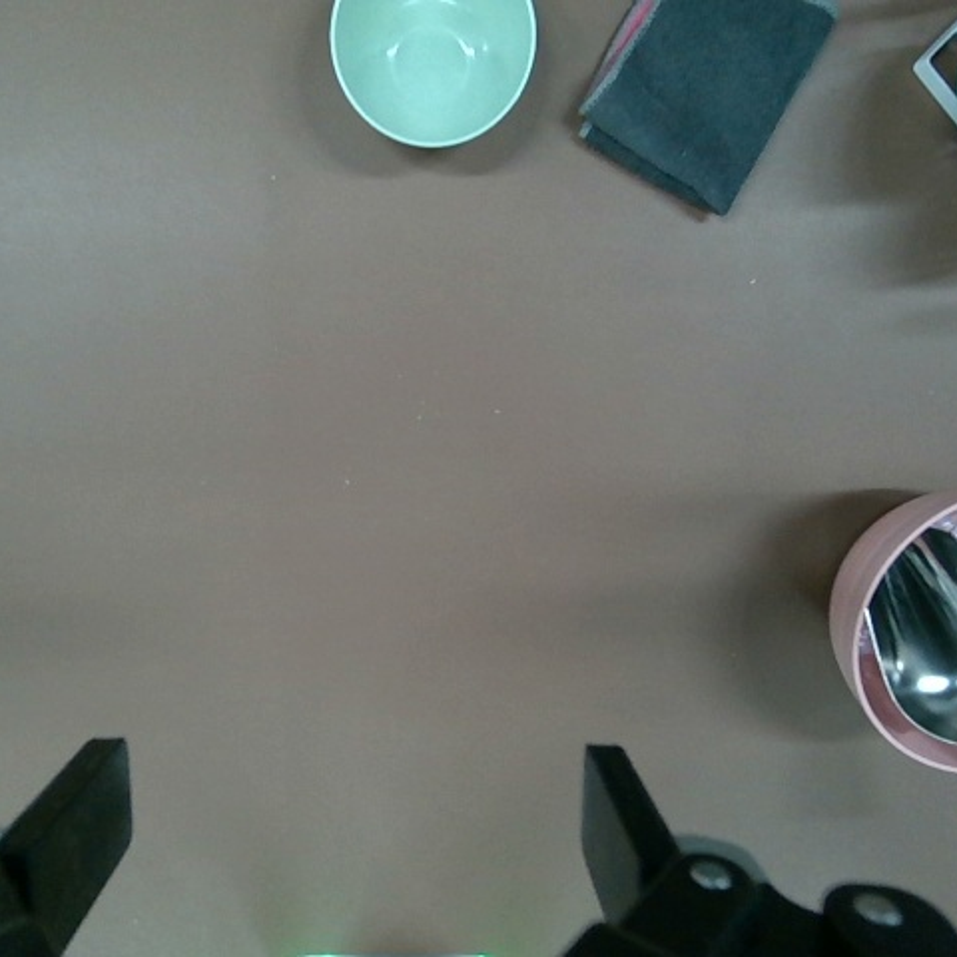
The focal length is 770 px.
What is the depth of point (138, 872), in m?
0.626
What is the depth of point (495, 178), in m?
0.513
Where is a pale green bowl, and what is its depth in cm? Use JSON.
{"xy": [433, 70], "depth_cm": 48.9}
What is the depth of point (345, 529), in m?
0.565
